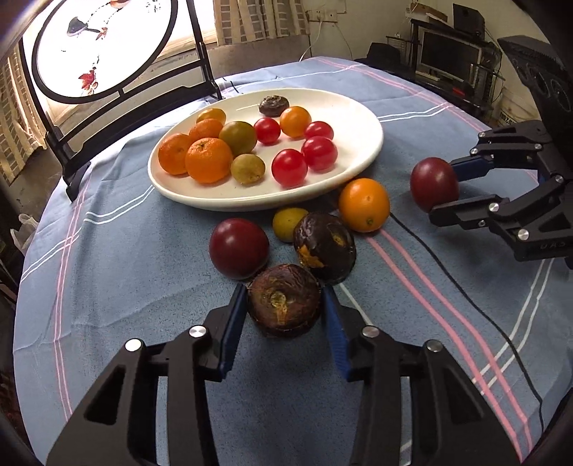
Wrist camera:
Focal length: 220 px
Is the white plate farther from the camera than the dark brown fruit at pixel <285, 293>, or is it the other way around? white plate
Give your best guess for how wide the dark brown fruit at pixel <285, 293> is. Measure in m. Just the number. 0.036
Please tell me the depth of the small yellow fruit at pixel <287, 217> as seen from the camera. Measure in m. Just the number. 0.145
